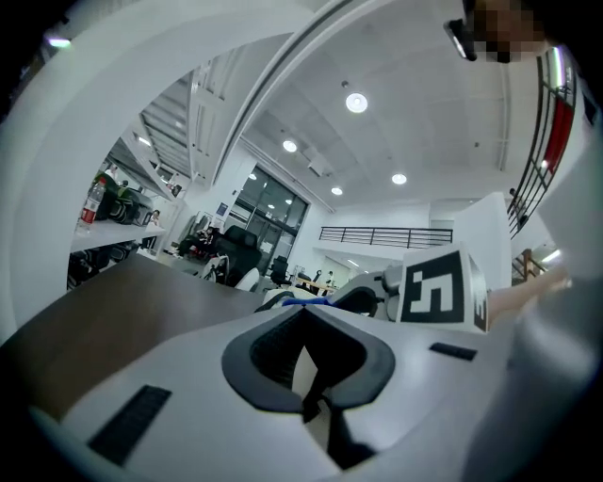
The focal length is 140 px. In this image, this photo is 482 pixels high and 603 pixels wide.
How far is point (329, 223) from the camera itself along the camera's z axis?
775.4cm

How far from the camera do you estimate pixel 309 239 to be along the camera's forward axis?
24.078 feet

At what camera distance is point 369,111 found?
10.785ft

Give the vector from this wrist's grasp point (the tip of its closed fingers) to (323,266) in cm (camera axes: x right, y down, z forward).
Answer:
(115.7, 157.7, 725.8)

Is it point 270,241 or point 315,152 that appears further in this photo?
point 270,241

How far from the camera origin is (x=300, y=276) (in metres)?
3.708

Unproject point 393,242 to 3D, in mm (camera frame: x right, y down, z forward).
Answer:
(3566, 244, 4971)

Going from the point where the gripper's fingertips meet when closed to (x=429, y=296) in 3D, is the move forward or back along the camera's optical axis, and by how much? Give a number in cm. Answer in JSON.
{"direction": "back", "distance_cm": 2.9}

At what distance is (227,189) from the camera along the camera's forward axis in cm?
492.0

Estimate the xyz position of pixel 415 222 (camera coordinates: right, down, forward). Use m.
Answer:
(4.450, -0.532, 4.708)

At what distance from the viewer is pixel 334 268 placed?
775.1cm

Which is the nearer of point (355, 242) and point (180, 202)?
point (180, 202)

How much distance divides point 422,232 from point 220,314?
6.179m

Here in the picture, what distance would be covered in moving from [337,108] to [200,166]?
4646mm

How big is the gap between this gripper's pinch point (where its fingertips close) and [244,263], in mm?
1364

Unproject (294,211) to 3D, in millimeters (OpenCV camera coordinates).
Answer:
(-366, -1273, 7170)

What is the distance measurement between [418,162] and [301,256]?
646.3 cm

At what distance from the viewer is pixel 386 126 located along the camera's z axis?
3.483m

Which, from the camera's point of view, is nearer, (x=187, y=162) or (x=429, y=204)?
(x=187, y=162)

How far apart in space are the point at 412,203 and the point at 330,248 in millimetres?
4276

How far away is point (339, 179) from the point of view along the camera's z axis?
255.40 inches

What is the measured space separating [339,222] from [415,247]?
3798 millimetres

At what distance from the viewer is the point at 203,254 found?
4181mm

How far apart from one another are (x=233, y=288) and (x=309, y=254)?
22.254 feet

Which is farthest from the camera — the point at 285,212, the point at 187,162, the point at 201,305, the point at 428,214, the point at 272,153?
the point at 285,212

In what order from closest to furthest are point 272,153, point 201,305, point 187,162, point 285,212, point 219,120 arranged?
1. point 201,305
2. point 187,162
3. point 219,120
4. point 272,153
5. point 285,212

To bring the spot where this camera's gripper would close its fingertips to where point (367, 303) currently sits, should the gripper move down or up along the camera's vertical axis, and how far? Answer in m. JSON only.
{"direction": "down", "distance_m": 0.043}
